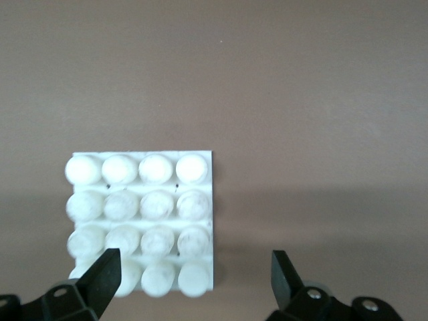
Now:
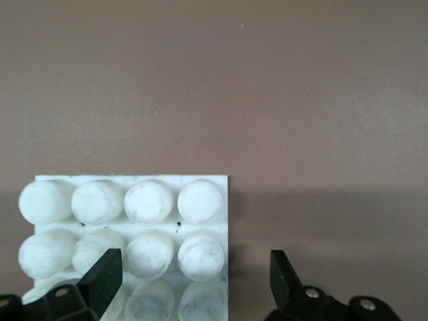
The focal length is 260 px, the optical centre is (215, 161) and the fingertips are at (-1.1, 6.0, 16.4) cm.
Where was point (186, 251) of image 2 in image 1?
[182, 201]
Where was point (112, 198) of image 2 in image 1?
[130, 167]
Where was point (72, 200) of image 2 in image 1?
[101, 168]
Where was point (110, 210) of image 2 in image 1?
[128, 175]
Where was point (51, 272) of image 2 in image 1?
[90, 217]
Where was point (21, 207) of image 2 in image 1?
[67, 174]
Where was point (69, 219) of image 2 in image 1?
[100, 181]
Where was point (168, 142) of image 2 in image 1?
[168, 127]
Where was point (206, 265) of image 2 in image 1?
[196, 211]
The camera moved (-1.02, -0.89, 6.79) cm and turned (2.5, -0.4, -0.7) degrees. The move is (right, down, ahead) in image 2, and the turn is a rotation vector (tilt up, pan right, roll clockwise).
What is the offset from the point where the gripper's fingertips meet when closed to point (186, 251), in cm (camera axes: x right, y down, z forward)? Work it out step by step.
Same point in image 1: (182, 201)
Lens distortion: small
With the camera's turn undone = (182, 201) rotated by (-2.5, 0.4, 0.7) degrees = (183, 212)
Disparity in y = 212 − 251 = -39 px
Pixels from centre = 212 − 161 = 51 px
Depth = (focal length × move down − pixels from centre × move ahead) / disparity = (260 × (-0.89) − 51 × 6.79) / (-39) = (-231.4 − 346.29) / (-39) = -577.69 / (-39) = 14.8 cm
Right of the camera = (x − centre x) × depth / focal length = (186 − 215) × 14.8 / 260 = -1.7 cm
Down from the camera = (y − centre y) × depth / focal length = (251 − 161) × 14.8 / 260 = 5.1 cm
From the fingertips = (right, down, depth) − fingertips = (-1.7, 5.1, 14.8) − (-1.1, 6.0, 16.4) = (-0.6, -0.9, -1.6) cm
Between the fingers? maybe
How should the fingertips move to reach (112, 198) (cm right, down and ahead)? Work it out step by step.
Same point in image 1: (130, 167)
Lens distortion: small
With the camera's turn undone = (130, 167) rotated by (-2.5, 0.4, 0.7) degrees = (132, 177)
Disparity in y = 177 − 198 = -21 px
Pixels from centre = 177 − 161 = 16 px
Depth = (focal length × move down − pixels from centre × move ahead) / disparity = (260 × (-0.89) − 16 × 6.79) / (-21) = (-231.4 − 108.64) / (-21) = -340.04 / (-21) = 16.2 cm
Right of the camera = (x − centre x) × depth / focal length = (112 − 215) × 16.2 / 260 = -6.4 cm
Down from the camera = (y − centre y) × depth / focal length = (198 − 161) × 16.2 / 260 = 2.3 cm
From the fingertips = (right, down, depth) − fingertips = (-6.4, 2.3, 16.2) − (-1.1, 6.0, 16.4) = (-5.3, -3.7, -0.2) cm
Between the fingers? no
